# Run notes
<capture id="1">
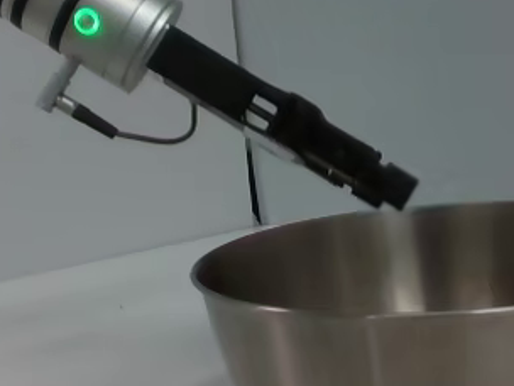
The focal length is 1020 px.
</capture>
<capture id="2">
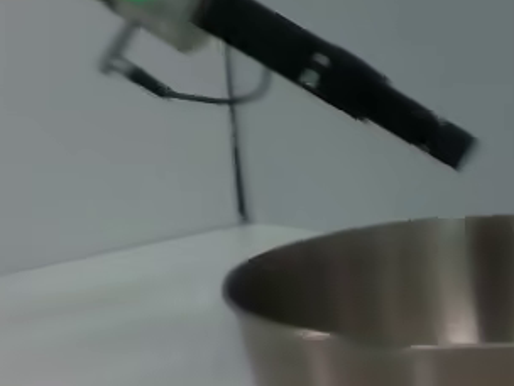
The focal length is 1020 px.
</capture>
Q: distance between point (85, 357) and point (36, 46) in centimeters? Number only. 36.5
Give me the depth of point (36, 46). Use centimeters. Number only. 91.3
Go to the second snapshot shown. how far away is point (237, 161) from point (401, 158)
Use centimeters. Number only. 22.5
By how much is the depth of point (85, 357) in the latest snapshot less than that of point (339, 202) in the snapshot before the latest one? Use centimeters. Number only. 31.2
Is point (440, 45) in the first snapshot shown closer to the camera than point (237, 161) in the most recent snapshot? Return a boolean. true
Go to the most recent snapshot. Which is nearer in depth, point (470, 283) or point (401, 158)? point (470, 283)
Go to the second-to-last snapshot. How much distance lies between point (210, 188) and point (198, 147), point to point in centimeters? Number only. 4.3
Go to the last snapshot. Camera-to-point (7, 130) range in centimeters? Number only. 90.2
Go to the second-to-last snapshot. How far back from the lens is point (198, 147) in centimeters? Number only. 101.0
